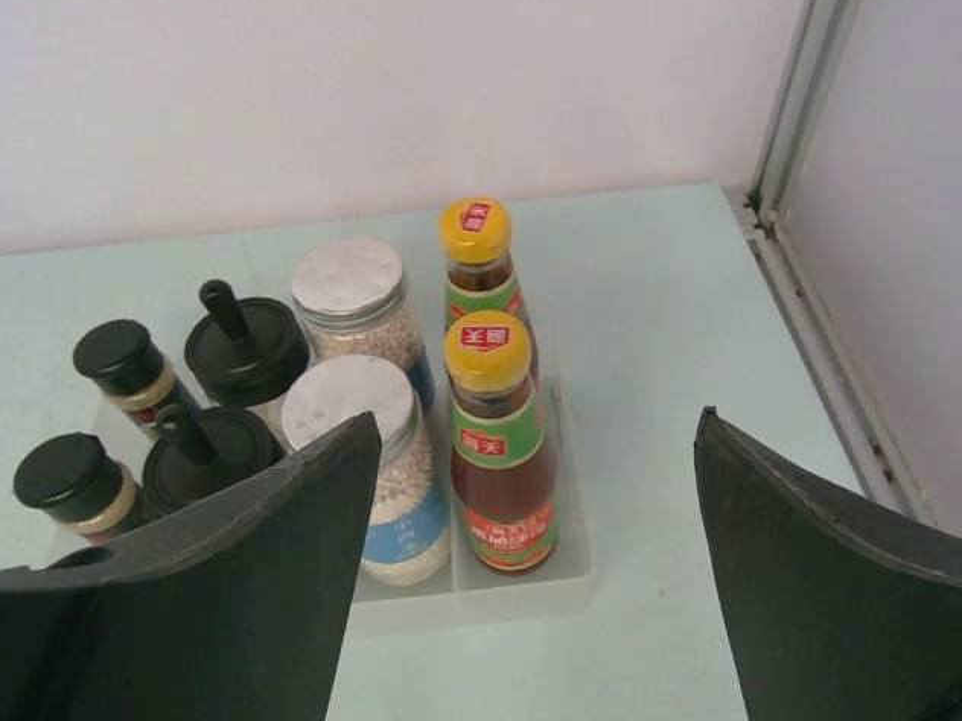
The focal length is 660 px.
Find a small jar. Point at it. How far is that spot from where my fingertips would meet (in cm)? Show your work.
Where the fingertips would meet: pixel (533, 430), depth ≈ 14.9 cm
Small jar: pixel (349, 286), depth ≈ 32.4 cm
Forward = object depth - fingertip depth = 32.4 - 14.9 = 17.5 cm
Right of the fingertips ≈ -9.3 cm
Down from the fingertips ≈ -5.1 cm
Total distance = √(forward² + right² + down²) = √(17.5² + (-9.3)² + (-5.1)²) = 20.5 cm
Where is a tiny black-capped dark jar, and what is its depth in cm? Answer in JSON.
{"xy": [72, 484], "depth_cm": 31.1}
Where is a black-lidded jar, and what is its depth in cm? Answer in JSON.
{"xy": [215, 447], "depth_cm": 31.2}
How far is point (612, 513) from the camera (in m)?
0.41
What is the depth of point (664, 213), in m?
0.58
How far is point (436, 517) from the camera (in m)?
0.34
